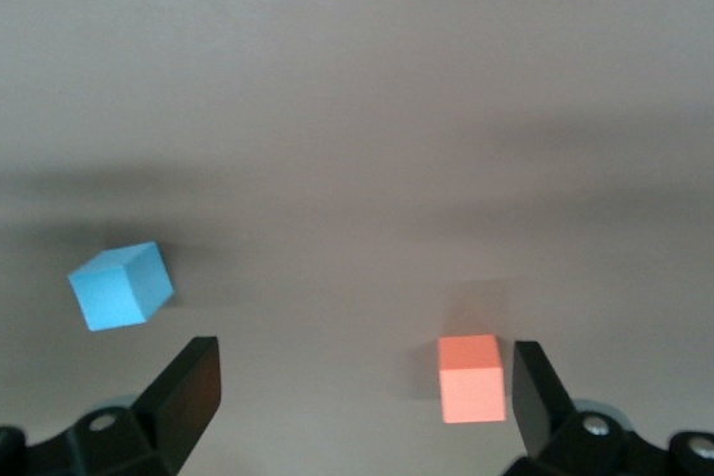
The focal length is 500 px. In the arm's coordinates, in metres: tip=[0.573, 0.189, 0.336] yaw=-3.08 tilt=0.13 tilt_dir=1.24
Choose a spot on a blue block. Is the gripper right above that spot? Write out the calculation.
Blue block: pixel (123, 285)
Spot straight below the gripper: (406, 149)
Error right in the image ≈ -0.271 m
Error up in the image ≈ -0.123 m
Image right, in the arm's axes = (cos(yaw), sin(yaw)) = (cos(-3.08), sin(-3.08)) = (-0.998, -0.062)
Image up, in the arm's axes = (-sin(yaw), cos(yaw)) = (0.062, -0.998)
Move = error right × image right + error up × image up = -0.271 × (-0.998, -0.062) + (-0.123) × (0.062, -0.998) = (0.263, 0.140) m
Goal = tip + move = (0.573, 0.189) + (0.263, 0.140) = (0.836, 0.329) m
Length of the move = √(0.263² + 0.140²) = 0.298 m
Lined up (within 0.02 m)? 0.298 ≥ 0.02, so no
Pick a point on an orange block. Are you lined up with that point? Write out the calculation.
Orange block: pixel (470, 359)
Spot straight below the gripper: (406, 149)
Error right in the image ≈ 0.065 m
Error up in the image ≈ -0.211 m
Image right, in the arm's axes = (cos(yaw), sin(yaw)) = (cos(-3.08), sin(-3.08)) = (-0.998, -0.062)
Image up, in the arm's axes = (-sin(yaw), cos(yaw)) = (0.062, -0.998)
Move = error right × image right + error up × image up = 0.065 × (-0.998, -0.062) + (-0.211) × (0.062, -0.998) = (-0.078, 0.207) m
Goal = tip + move = (0.573, 0.189) + (-0.078, 0.207) = (0.495, 0.396) m
Length of the move = √((-0.078)² + 0.207²) = 0.221 m
Lined up (within 0.02 m)? 0.221 ≥ 0.02, so no
